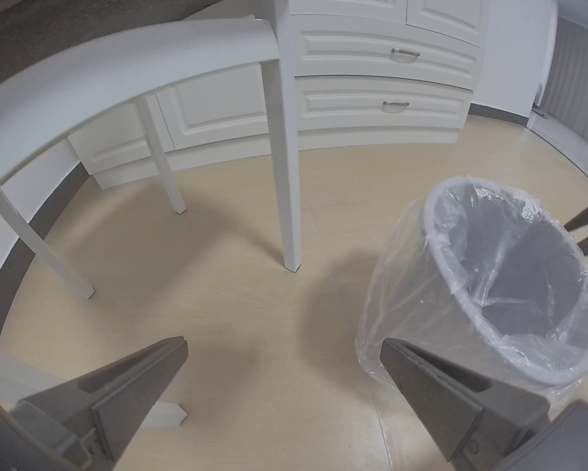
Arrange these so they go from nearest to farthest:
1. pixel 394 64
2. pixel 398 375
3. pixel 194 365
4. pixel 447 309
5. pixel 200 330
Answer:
1. pixel 398 375
2. pixel 447 309
3. pixel 194 365
4. pixel 200 330
5. pixel 394 64

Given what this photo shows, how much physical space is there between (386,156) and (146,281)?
838mm

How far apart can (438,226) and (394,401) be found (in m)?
0.266

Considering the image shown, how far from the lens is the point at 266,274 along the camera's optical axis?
414mm

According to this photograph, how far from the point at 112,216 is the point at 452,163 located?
1.249 metres

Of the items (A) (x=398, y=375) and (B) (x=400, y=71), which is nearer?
(A) (x=398, y=375)

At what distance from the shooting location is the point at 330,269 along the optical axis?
0.419 m

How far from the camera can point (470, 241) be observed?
0.213 meters

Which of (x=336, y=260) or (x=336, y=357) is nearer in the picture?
(x=336, y=357)

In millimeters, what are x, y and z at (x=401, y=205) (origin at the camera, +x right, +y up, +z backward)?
(292, 81, -547)

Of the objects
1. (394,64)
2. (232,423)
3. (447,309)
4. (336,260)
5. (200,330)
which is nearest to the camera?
(447,309)

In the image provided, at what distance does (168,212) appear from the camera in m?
0.561

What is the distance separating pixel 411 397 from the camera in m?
0.063

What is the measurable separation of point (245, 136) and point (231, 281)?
1.698 ft

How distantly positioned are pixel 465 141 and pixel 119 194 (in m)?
1.595

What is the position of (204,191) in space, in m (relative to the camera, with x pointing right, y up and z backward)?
(-0.272, 0.134, -0.619)

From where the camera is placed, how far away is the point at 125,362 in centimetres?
5.7

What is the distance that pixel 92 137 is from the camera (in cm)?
52.2

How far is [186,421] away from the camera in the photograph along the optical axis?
0.771 feet

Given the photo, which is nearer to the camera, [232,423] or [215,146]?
[232,423]

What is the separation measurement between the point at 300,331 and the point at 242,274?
15.9 cm

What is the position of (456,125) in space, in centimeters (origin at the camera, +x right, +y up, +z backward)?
(72.1, 47.7, -75.2)

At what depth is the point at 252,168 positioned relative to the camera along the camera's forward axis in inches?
27.54
